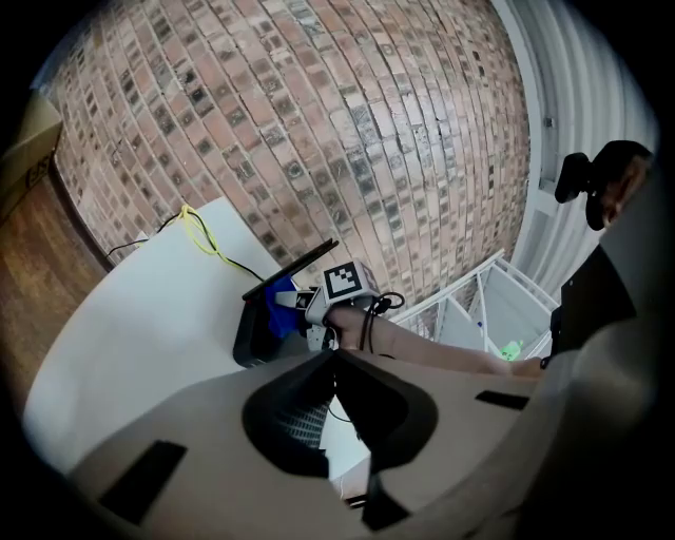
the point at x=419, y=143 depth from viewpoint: 16.8 in
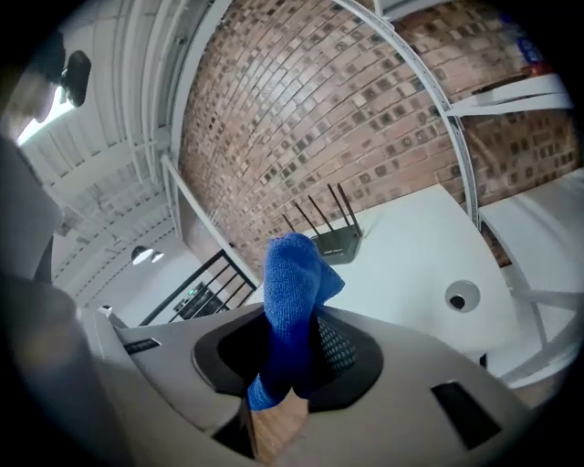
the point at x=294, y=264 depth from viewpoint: 3.9 in
